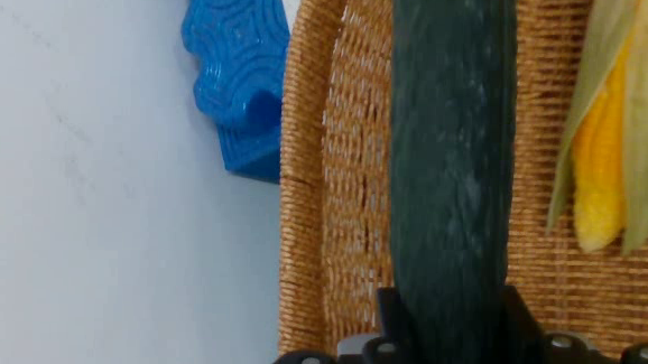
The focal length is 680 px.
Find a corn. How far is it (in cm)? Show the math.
Location: (618, 128)
Opposite edges: (572, 149), (622, 149)
Apparent size = 622 - 572 = 50 px
Real size ~ 1.9 cm
Depth = focal length * real size / apparent size = 680 * 1.9 / 50 = 25.8 cm
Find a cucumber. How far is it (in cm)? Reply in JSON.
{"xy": [452, 183], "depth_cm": 15.8}
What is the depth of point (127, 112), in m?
0.49
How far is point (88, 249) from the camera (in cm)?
43.2
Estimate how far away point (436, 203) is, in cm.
16.0
